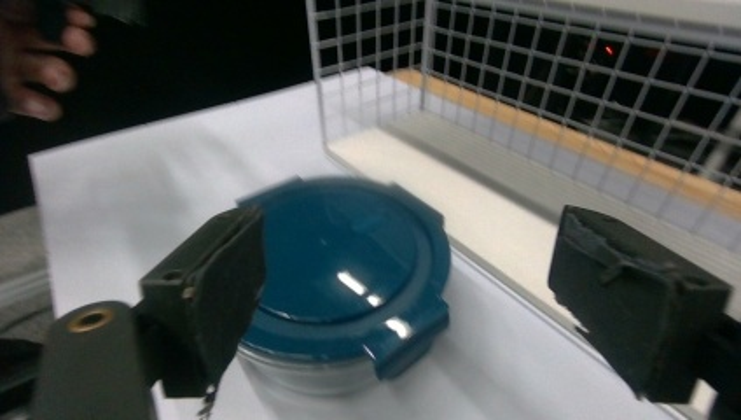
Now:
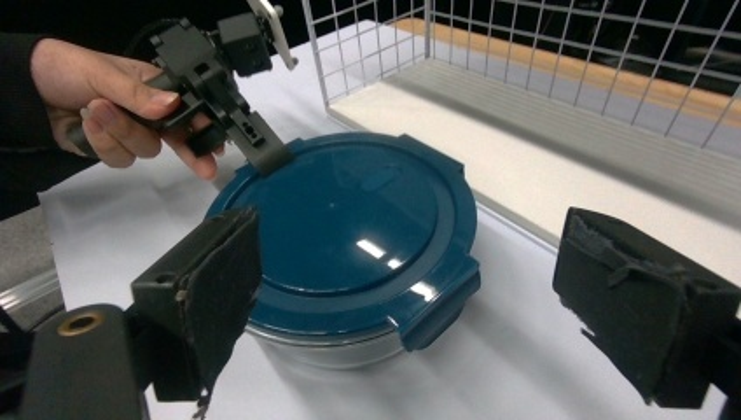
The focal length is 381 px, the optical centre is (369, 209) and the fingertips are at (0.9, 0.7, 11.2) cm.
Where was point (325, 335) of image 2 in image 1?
[306, 359]
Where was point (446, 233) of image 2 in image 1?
[423, 276]
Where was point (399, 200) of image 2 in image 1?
[383, 242]
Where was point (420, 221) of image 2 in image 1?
[400, 263]
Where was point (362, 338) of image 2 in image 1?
[339, 363]
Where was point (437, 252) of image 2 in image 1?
[413, 293]
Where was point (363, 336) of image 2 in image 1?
[340, 361]
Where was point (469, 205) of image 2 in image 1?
[445, 252]
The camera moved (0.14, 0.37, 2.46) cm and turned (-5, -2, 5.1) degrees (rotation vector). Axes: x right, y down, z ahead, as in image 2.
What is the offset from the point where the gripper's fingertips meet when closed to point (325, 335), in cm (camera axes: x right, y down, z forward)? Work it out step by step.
Same point in image 1: (306, 359)
Lens distortion: small, but there's too little parallax to triangulate reliably
Depth ≈ 15.0 cm
Right of the camera = (x - centre x) × depth / focal length = (325 - 369) × 15.0 / 381 = -1.7 cm
Down from the camera = (y - centre y) × depth / focal length = (335 - 209) × 15.0 / 381 = 5.0 cm
From the fingertips = (right, down, depth) - fingertips = (-1.7, 5.0, 15.0) - (0.9, 0.7, 11.2) = (-2.6, 4.3, 3.8) cm
Would the fingertips close on that exact spot? no
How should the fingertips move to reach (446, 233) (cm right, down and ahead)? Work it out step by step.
Same point in image 1: (423, 276)
Lens distortion: small
With the camera's turn undone = (423, 276) rotated by (5, 2, -5.1) degrees = (440, 237)
Parallax in x = 440 - 446 = -6 px, too small to triangulate
Depth ≈ 18.3 cm
Right of the camera = (x - centre x) × depth / focal length = (446 - 369) × 18.3 / 381 = 3.7 cm
Down from the camera = (y - centre y) × depth / focal length = (233 - 209) × 18.3 / 381 = 1.2 cm
From the fingertips = (right, down, depth) - fingertips = (3.7, 1.2, 18.3) - (0.9, 0.7, 11.2) = (2.8, 0.5, 7.1) cm
Would the fingertips close on that exact spot? no
